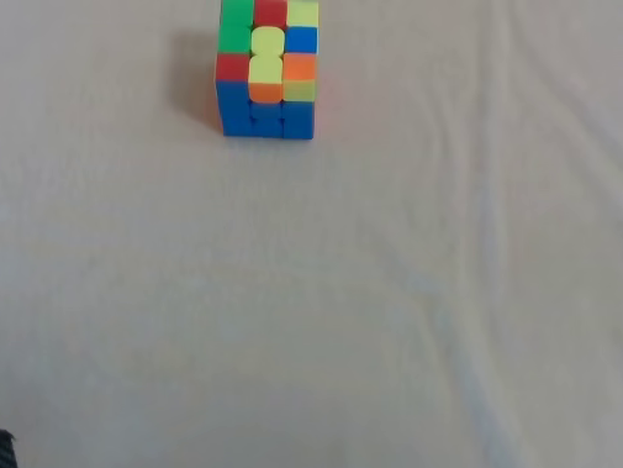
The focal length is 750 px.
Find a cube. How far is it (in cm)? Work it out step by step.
Pixel: (268, 42)
Edges: (215, 67), (316, 70)
Size in the image = sqrt((316 - 215)**2 + (70 - 67)**2) = 101 px
Real size ~ 5.6 cm
Distance = focal length * real size / size in the image = 750 * 5.6 / 101 = 41.6 cm
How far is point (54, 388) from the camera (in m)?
0.409
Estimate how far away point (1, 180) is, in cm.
45.3
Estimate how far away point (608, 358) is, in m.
0.420
